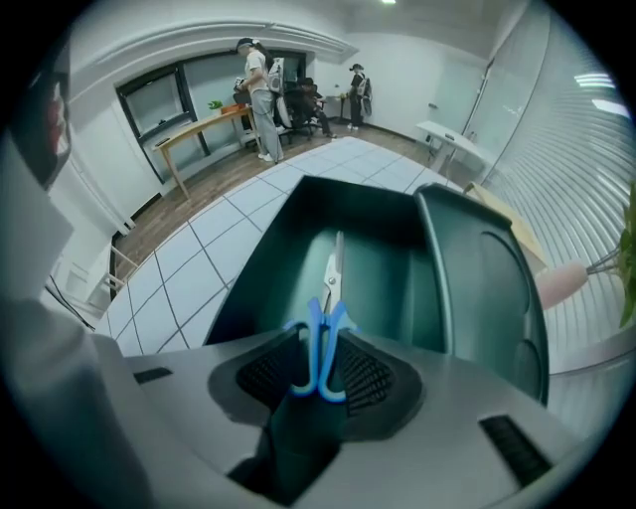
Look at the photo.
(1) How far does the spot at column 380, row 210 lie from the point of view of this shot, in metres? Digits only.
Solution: 0.160
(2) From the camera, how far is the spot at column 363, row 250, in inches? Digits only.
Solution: 6.8
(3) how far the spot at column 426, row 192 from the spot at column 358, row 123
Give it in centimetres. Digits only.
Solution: 446.0
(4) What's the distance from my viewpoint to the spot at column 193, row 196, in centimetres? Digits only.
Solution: 159.5
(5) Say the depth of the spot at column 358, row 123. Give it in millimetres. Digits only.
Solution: 2999
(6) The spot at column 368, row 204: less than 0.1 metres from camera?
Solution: no
